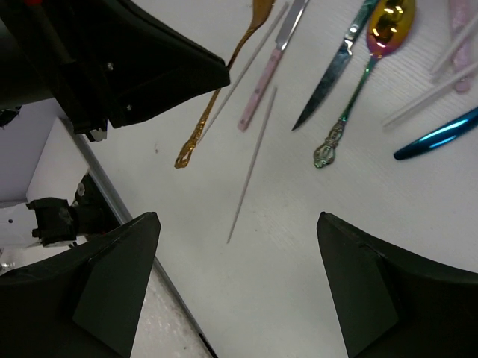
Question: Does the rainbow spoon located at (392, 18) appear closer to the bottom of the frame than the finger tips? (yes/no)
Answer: No.

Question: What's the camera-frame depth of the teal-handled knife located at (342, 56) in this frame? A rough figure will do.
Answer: Measured from the camera, the teal-handled knife located at (342, 56) is 338 mm away.

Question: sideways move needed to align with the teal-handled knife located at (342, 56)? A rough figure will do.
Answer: Relative to the jaws, the side-to-side position of the teal-handled knife located at (342, 56) is 121 mm right.

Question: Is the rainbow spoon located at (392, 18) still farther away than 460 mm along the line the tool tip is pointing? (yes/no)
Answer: No

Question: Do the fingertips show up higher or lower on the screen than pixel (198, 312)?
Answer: The fingertips are higher in the image.

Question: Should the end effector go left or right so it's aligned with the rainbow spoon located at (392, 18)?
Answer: From the hand's current position, the rainbow spoon located at (392, 18) is to the right.

